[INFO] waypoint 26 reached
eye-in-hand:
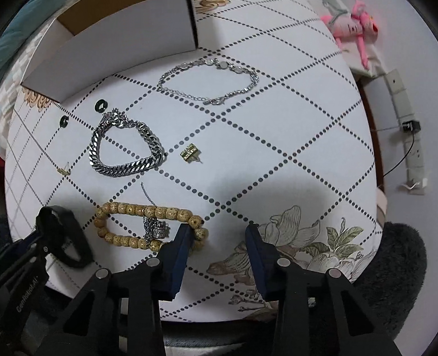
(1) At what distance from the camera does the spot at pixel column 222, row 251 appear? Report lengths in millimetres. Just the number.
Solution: 126
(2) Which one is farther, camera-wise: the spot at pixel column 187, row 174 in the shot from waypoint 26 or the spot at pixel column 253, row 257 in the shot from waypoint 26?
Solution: spot at pixel column 187, row 174 in the shot from waypoint 26
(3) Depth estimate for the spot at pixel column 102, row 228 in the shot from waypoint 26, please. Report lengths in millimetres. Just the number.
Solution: 126
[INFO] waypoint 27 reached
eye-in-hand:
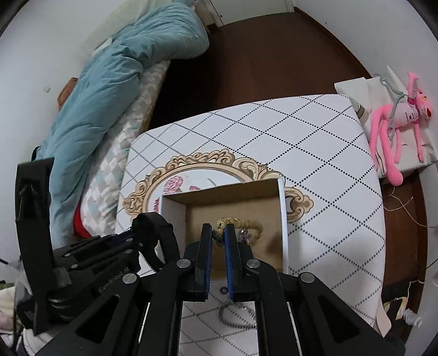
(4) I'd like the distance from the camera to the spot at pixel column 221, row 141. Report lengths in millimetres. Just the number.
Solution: 339
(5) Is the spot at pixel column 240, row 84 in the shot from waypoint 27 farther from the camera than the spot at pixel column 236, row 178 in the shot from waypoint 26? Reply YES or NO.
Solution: YES
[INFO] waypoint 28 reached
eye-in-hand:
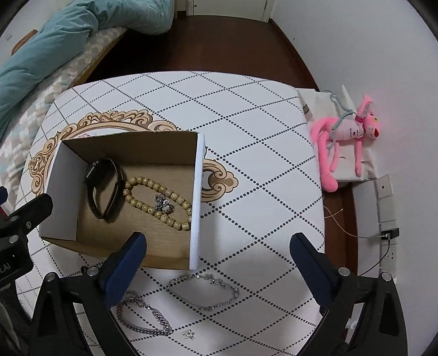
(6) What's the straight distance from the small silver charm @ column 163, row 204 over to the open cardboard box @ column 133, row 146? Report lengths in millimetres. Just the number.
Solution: 75
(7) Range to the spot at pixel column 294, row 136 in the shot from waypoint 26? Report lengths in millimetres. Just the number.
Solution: 127
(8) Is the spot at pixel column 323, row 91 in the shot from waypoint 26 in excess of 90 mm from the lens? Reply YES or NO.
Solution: YES
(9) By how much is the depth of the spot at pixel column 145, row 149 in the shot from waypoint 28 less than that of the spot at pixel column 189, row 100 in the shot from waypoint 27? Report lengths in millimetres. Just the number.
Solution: 937
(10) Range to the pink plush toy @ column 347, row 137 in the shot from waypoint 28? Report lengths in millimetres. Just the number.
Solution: 530
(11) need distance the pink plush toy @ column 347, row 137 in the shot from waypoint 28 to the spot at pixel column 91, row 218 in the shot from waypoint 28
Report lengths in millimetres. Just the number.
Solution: 777
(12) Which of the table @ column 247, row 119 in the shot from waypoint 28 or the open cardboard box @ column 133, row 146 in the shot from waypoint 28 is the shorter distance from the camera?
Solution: open cardboard box
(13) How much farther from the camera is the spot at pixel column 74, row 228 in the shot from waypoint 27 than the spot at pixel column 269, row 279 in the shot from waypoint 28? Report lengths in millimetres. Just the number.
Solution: 222
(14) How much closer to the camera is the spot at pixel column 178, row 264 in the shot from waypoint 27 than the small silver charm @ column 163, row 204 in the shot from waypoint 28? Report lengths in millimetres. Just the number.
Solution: 122
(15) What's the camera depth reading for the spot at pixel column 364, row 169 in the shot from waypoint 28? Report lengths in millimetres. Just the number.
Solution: 533
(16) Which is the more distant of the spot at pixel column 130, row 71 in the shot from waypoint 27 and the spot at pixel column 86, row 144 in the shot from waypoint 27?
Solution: spot at pixel column 130, row 71 in the shot from waypoint 27
